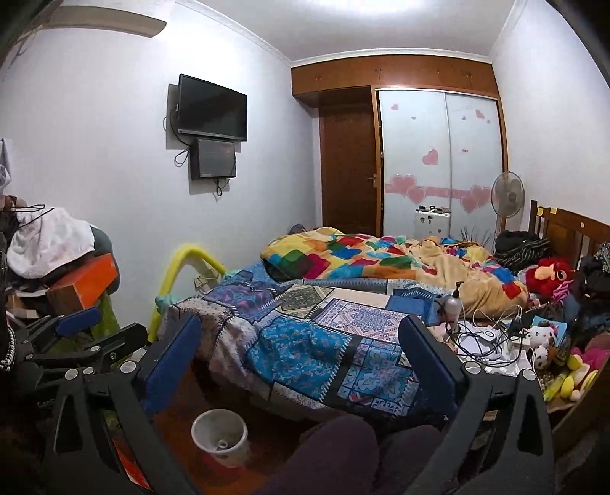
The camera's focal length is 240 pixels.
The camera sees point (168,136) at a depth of 46.7 in.
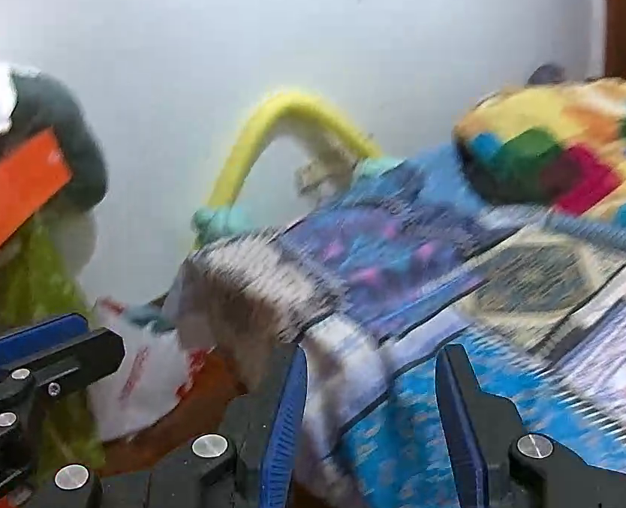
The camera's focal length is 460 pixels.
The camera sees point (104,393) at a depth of 37.6 in.
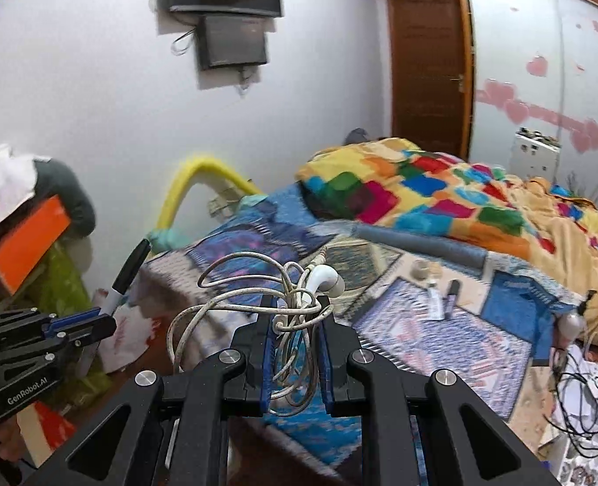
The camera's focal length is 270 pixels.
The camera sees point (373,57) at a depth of 87.2 in.
